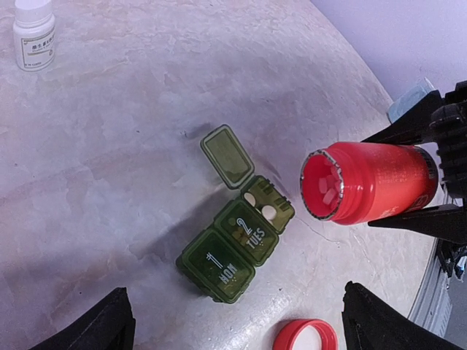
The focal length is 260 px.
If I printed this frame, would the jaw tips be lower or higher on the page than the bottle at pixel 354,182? Lower.
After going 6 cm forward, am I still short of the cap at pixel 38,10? Yep.
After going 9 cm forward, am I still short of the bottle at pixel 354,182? Nope.
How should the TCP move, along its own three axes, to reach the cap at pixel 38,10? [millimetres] 130 mm left; 136 mm up; 84 mm forward.
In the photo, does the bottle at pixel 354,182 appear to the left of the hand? Nope.
